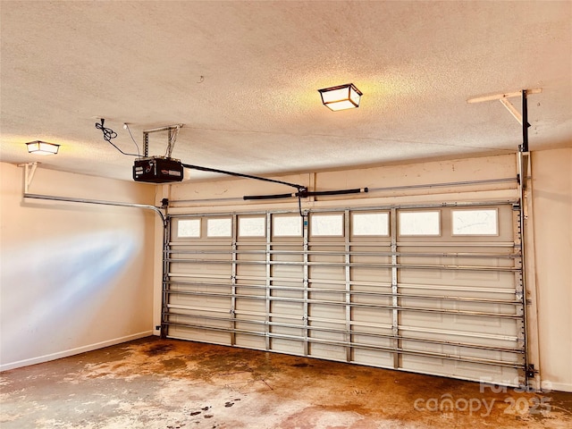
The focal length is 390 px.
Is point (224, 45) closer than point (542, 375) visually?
Yes

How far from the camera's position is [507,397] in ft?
14.0

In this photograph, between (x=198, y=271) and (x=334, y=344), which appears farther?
(x=198, y=271)

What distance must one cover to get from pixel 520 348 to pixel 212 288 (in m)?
4.53

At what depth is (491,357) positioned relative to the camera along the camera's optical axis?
4.68m

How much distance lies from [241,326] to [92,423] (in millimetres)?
2947

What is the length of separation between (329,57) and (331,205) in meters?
3.69

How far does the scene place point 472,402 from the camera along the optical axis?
162 inches

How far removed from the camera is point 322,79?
257cm

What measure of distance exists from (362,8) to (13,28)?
169 centimetres

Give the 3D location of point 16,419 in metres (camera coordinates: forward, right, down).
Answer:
(3.76, -2.57, 1.96)

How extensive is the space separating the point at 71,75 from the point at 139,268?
16.6 ft

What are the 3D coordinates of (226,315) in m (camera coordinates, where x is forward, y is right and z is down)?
(6.55, -0.99, 1.67)

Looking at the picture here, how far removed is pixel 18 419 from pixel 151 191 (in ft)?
14.1

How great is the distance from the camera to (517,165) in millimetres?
4715

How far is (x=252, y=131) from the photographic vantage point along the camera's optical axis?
3.83 meters

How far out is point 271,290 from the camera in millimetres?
6203

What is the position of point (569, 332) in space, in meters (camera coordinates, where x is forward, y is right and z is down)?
(4.35, 3.14, 1.30)

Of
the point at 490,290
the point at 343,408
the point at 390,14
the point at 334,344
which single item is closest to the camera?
the point at 390,14

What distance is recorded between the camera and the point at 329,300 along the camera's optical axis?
573 centimetres

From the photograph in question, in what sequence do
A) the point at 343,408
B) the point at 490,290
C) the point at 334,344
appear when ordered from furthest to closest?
the point at 334,344 > the point at 490,290 > the point at 343,408

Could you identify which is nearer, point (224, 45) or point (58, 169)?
point (224, 45)

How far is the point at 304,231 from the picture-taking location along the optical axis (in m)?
5.99
